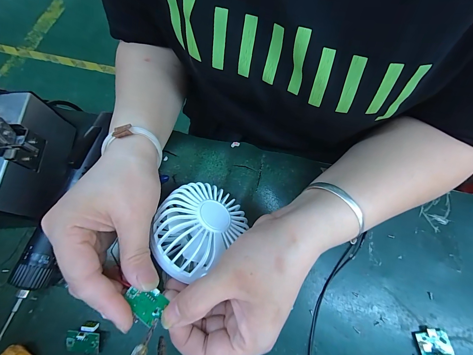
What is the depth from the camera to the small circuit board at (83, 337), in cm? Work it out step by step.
Edges: (65, 337), (100, 337)
Real size across the view ≈ 3.3 cm
Size in pixels = 100 - 65 = 35 px
Focal length ≈ 240 px
Depth = focal length × real size / size in pixels = 240 × 3.3 / 35 = 22.6 cm
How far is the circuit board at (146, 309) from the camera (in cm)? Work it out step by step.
Edges: (127, 288), (159, 320)
Real size across the view ≈ 3.3 cm
Size in pixels = √((159 - 127)² + (320 - 288)²) = 45 px
Depth = focal length × real size / size in pixels = 240 × 3.3 / 45 = 17.6 cm
